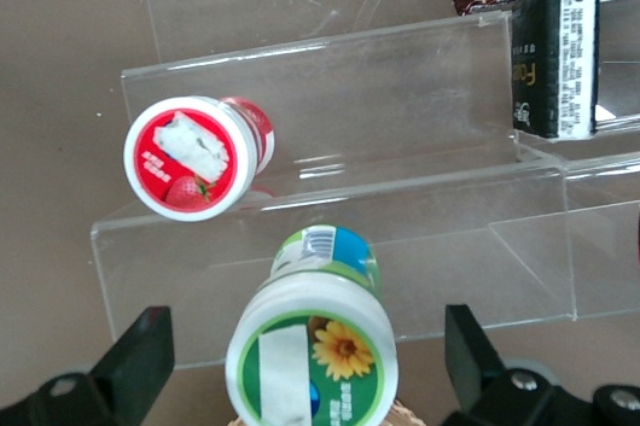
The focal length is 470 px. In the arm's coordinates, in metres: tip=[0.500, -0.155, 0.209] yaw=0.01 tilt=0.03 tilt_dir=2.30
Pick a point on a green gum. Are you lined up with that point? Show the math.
Green gum: pixel (313, 367)
Spot straight below the gripper: (310, 310)
Offset right in the image ≈ 0.002 m
Offset up in the image ≈ -0.011 m
Image right, in the arm's axes = (cos(yaw), sin(yaw)) = (cos(0.01), sin(0.01)) = (1.000, 0.010)
Image up, in the arm's axes = (-sin(yaw), cos(yaw)) = (-0.010, 1.000)
Move = offset right · image right + offset up · image up = 0.002 · (1.000, 0.010) + (-0.011) · (-0.010, 1.000) = (0.002, -0.011) m
New position = tip + move = (0.500, -0.155) + (0.002, -0.011) = (0.502, -0.166) m
Distance to move = √(0.002² + (-0.011)²) = 0.011 m
Lined up (within 0.02 m)? 0.011 < 0.02, so yes
